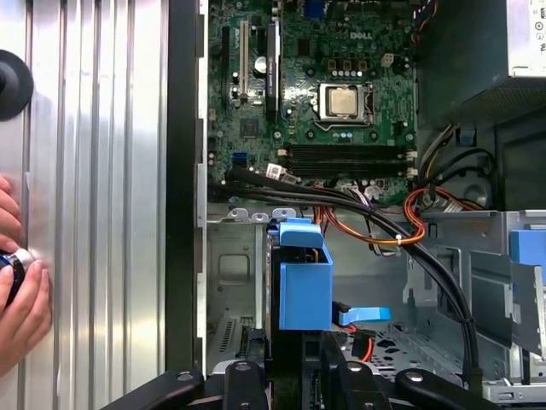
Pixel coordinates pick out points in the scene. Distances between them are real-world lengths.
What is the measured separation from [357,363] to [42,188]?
1.380 ft

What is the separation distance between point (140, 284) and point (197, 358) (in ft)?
0.642

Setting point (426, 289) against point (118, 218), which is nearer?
point (426, 289)

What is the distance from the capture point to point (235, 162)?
38.3 centimetres

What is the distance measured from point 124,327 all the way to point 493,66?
0.454 m

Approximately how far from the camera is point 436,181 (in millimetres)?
400

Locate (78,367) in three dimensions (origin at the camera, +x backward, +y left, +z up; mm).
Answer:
(-390, 227, -185)

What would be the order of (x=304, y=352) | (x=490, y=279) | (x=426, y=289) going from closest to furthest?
(x=304, y=352) < (x=490, y=279) < (x=426, y=289)

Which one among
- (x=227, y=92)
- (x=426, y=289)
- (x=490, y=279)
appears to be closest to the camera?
(x=490, y=279)

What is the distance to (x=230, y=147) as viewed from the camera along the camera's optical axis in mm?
386

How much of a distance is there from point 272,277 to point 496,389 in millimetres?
222

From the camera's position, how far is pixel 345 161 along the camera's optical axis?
0.387m

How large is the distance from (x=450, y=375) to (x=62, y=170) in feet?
1.476

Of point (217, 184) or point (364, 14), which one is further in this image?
point (364, 14)

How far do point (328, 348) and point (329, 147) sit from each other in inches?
11.49

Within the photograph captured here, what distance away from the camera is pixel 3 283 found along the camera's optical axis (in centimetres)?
34.5

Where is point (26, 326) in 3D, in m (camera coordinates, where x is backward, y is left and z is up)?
(-0.356, 0.263, -0.126)

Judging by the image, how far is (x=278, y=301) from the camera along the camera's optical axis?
0.129 metres

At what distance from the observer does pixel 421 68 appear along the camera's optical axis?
40.0 cm

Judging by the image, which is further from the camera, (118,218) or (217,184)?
(118,218)

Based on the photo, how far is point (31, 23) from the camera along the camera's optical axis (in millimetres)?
398

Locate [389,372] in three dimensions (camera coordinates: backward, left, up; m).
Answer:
(-0.288, -0.100, -0.141)

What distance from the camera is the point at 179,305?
22.5 cm
